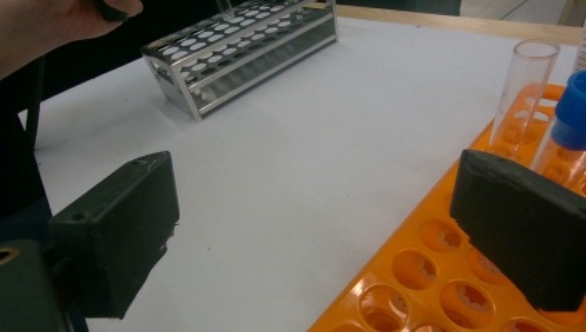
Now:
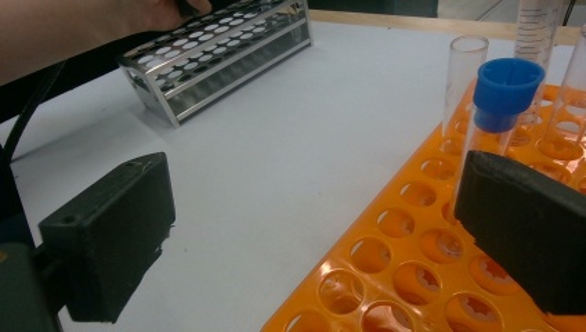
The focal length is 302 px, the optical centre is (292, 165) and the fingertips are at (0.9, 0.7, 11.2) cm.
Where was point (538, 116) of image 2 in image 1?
out of view
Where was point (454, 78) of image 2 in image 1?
[511, 84]
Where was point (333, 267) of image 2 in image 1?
[375, 281]
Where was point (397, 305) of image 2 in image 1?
[445, 326]
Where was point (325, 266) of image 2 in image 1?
[365, 279]
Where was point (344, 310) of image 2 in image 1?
[383, 326]
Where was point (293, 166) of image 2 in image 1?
[320, 167]
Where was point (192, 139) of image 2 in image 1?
[215, 134]
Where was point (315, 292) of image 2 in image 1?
[356, 307]
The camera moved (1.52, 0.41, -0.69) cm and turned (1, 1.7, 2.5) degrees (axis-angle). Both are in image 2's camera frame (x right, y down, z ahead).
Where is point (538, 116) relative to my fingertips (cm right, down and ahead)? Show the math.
Same point in image 1: out of view, so can't triangulate
Depth: about 18.1 cm
Right of the camera: about 14.9 cm
Down from the camera: about -3.0 cm
Offset = (right, down, depth) - fingertips = (14.9, -3.0, 18.1) - (0.9, 0.7, 11.2) = (14.0, -3.7, 6.9) cm
Would closing now pinch that exact spot? no
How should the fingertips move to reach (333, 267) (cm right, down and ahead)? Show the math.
Same point in image 1: (375, 281)
Lens distortion: small
Corrected for the turn = (375, 281) rotated by (-1, -1.7, -2.5) degrees = (371, 283)
Parallax in x = 371 - 333 = 38 px
Pixels from centre = 371 - 292 = 79 px
Depth = (focal length * move right - pixels from centre * move ahead) / parallax = (302 * 1.52 - 79 * (-0.69)) / 38 = (459.04 - (-54.51)) / 38 = 513.55 / 38 = 13.5 cm
Right of the camera = (x - centre x) * depth / focal length = (333 - 292) * 13.5 / 302 = 1.8 cm
Down from the camera = (y - centre y) * depth / focal length = (267 - 165) * 13.5 / 302 = 4.6 cm
Offset = (right, down, depth) - fingertips = (1.8, 4.6, 13.5) - (0.9, 0.7, 11.2) = (0.9, 3.9, 2.3) cm
Would closing now pinch that exact spot? no
